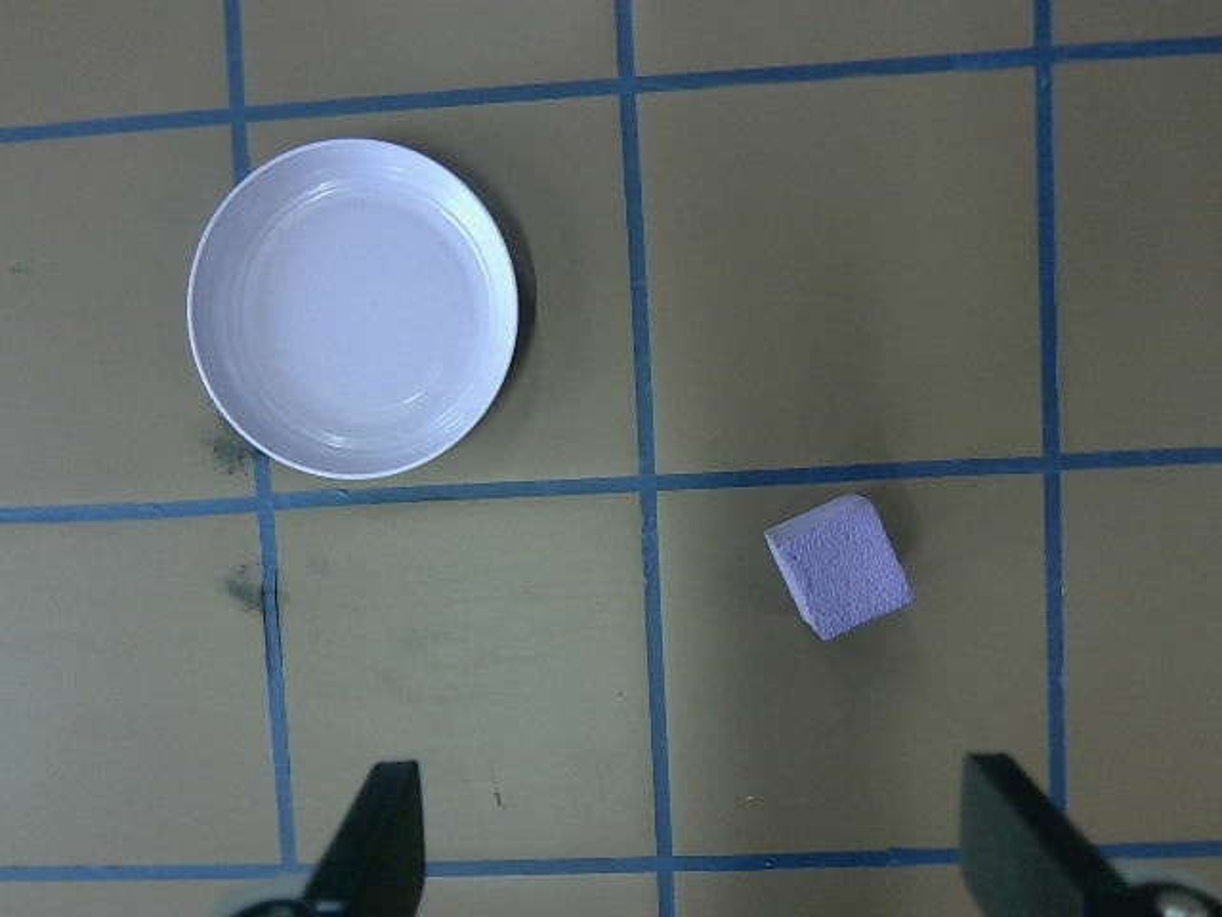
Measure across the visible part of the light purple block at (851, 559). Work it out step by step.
Real size ~ 5.9 cm
Edges: (788, 589), (889, 543)
Apparent size = sqrt((889 - 788)**2 + (589 - 543)**2) = 111 px
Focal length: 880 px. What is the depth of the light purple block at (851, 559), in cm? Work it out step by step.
Depth = focal length * real size / apparent size = 880 * 5.9 / 111 = 46.8 cm
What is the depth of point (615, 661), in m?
0.545
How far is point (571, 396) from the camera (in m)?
0.540
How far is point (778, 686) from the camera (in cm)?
54.0
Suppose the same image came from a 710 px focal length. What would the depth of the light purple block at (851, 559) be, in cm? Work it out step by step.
Depth = focal length * real size / apparent size = 710 * 5.9 / 111 = 37.7 cm
